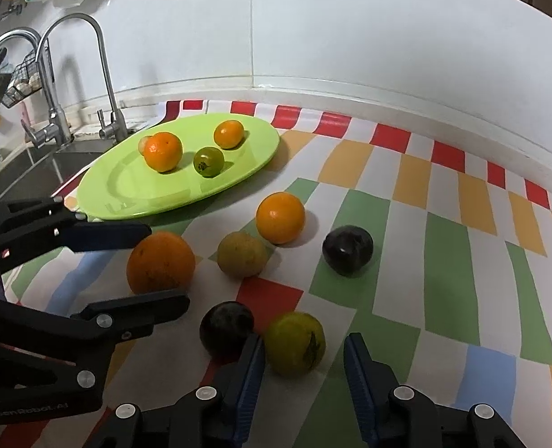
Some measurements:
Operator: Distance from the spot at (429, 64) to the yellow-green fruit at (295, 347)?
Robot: around 33.5 cm
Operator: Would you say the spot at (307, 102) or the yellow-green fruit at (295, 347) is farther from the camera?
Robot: the spot at (307, 102)
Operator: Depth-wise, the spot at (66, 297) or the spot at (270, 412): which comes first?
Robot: the spot at (270, 412)
